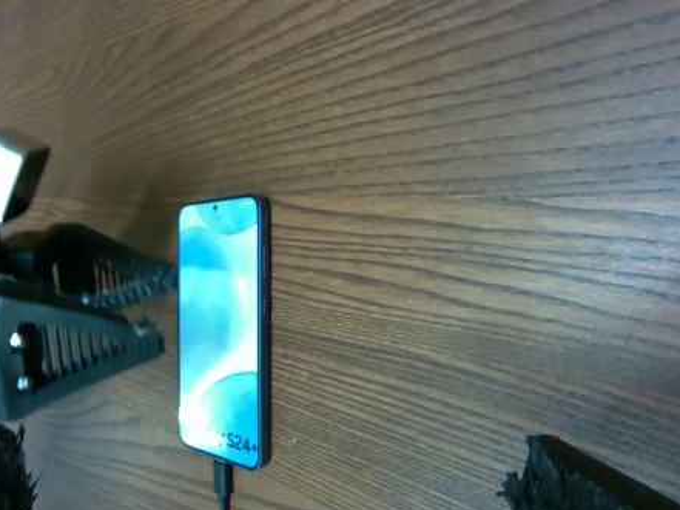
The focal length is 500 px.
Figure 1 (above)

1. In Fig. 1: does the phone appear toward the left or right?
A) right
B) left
B
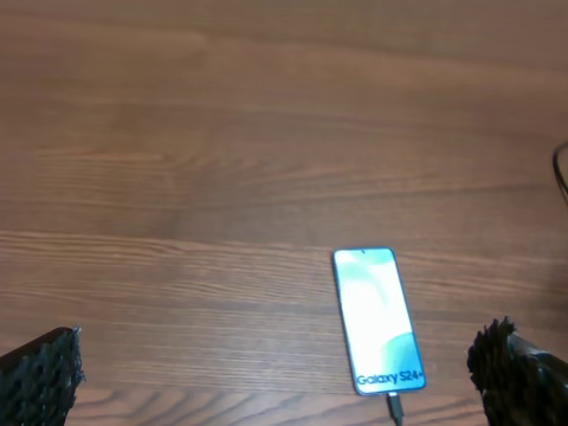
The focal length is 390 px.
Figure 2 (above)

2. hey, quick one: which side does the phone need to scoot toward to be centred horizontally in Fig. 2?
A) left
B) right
A
